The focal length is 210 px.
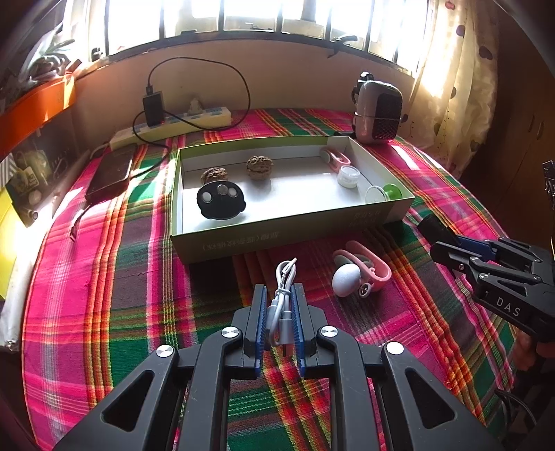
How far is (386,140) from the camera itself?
1.211ft

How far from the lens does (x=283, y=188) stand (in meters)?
0.238

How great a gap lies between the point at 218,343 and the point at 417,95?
0.910 metres

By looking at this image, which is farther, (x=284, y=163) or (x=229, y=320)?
(x=284, y=163)

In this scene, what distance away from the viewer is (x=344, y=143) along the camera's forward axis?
0.948 ft

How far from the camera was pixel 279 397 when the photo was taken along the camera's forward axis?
10.4 centimetres

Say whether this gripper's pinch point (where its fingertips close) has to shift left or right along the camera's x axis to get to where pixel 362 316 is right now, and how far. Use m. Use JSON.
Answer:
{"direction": "right", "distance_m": 0.064}

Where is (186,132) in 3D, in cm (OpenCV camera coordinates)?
(-17.4, -20.0, 35.0)

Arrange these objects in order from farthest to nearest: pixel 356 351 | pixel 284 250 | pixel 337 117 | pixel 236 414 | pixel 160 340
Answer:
1. pixel 337 117
2. pixel 284 250
3. pixel 160 340
4. pixel 236 414
5. pixel 356 351

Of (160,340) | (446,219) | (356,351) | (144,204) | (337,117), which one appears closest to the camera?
(356,351)

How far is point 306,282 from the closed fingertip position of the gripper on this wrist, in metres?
0.038

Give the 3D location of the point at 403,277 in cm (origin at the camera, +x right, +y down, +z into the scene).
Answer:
(11.6, 3.8, 16.9)

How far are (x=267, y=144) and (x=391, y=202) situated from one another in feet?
0.546

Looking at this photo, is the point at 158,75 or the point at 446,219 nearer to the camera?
the point at 446,219

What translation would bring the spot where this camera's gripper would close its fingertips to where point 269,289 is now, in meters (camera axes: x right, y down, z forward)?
(-0.006, 0.005, 0.026)

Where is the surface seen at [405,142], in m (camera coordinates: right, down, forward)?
(0.328, -0.239, 0.439)

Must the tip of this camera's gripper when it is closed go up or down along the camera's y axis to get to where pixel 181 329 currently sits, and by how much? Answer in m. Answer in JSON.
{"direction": "down", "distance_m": 0.030}

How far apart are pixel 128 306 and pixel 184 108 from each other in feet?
1.531

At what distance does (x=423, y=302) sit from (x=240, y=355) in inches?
6.57

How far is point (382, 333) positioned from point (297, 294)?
8.6 cm

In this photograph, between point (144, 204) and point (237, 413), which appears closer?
point (237, 413)

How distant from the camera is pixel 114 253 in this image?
6.36 inches

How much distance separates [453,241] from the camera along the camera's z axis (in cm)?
14.4

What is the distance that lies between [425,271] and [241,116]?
46.0 cm

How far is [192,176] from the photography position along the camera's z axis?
0.242 meters

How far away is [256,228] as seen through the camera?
6.09 inches

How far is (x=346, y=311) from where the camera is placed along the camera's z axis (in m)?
0.147
